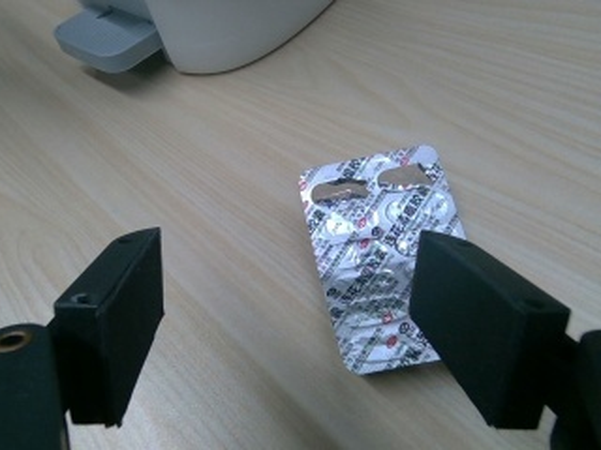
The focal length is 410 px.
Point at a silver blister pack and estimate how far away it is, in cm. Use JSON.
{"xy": [384, 255], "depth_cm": 15.5}
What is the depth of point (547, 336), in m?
0.065
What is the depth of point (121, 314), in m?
0.074
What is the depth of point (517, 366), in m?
0.067
